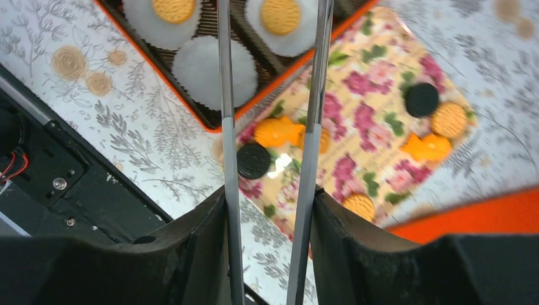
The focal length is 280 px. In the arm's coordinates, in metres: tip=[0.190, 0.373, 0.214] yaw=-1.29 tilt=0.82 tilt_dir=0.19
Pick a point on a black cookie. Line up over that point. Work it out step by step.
Black cookie: pixel (253, 155)
Going straight down, the gripper lands at: (257, 161)
Gap right in the picture: about -0.005 m
Gap up in the picture: about 0.008 m
Picture right, in the arm's axes = (cos(yaw), sin(yaw)) = (cos(-1.29), sin(-1.29)) = (0.277, -0.961)
Picture up, in the arm's axes = (-sin(yaw), cos(yaw)) = (0.961, 0.277)
Move = gap right * picture right + gap up * picture up = -0.005 * (0.277, -0.961) + 0.008 * (0.961, 0.277) = (0.006, 0.007) m
Target = tip + move = (0.190, 0.373) + (0.006, 0.007) = (0.196, 0.380) m
Distance to move = sqrt(0.006^2 + 0.007^2) = 0.009 m
Lined up to begin with (within 0.02 m)? 0.009 < 0.02, so yes
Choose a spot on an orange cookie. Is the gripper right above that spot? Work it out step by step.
Orange cookie: pixel (358, 203)
Going straight down, the gripper lands at: (257, 161)
Gap right in the picture: about 0.132 m
Gap up in the picture: about -0.058 m
Picture right, in the arm's axes = (cos(yaw), sin(yaw)) = (cos(-1.29), sin(-1.29)) = (0.277, -0.961)
Picture up, in the arm's axes = (-sin(yaw), cos(yaw)) = (0.961, 0.277)
Move = gap right * picture right + gap up * picture up = 0.132 * (0.277, -0.961) + (-0.058) * (0.961, 0.277) = (-0.019, -0.143) m
Target = tip + move = (0.190, 0.373) + (-0.019, -0.143) = (0.171, 0.230) m
Distance to move = sqrt((-0.019)^2 + (-0.143)^2) = 0.144 m
Lined up (within 0.02 m)? 0.144 >= 0.02, so no
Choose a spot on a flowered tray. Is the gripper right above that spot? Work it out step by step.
Flowered tray: pixel (382, 61)
Going straight down, the gripper lands at: (257, 161)
Gap right in the picture: about 0.166 m
Gap up in the picture: about 0.128 m
Picture right, in the arm's axes = (cos(yaw), sin(yaw)) = (cos(-1.29), sin(-1.29)) = (0.277, -0.961)
Picture up, in the arm's axes = (-sin(yaw), cos(yaw)) = (0.961, 0.277)
Move = gap right * picture right + gap up * picture up = 0.166 * (0.277, -0.961) + 0.128 * (0.961, 0.277) = (0.169, -0.124) m
Target = tip + move = (0.190, 0.373) + (0.169, -0.124) = (0.359, 0.249) m
Distance to move = sqrt(0.169^2 + (-0.124)^2) = 0.210 m
Lined up (within 0.02 m)? 0.210 >= 0.02, so no
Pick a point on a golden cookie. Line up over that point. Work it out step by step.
Golden cookie: pixel (450, 120)
Going straight down, the gripper lands at: (257, 161)
Gap right in the picture: about 0.258 m
Gap up in the picture: about 0.050 m
Picture right, in the arm's axes = (cos(yaw), sin(yaw)) = (cos(-1.29), sin(-1.29)) = (0.277, -0.961)
Picture up, in the arm's axes = (-sin(yaw), cos(yaw)) = (0.961, 0.277)
Move = gap right * picture right + gap up * picture up = 0.258 * (0.277, -0.961) + 0.050 * (0.961, 0.277) = (0.120, -0.234) m
Target = tip + move = (0.190, 0.373) + (0.120, -0.234) = (0.310, 0.139) m
Distance to move = sqrt(0.120^2 + (-0.234)^2) = 0.263 m
Lined up to begin with (within 0.02 m)? 0.263 >= 0.02, so no
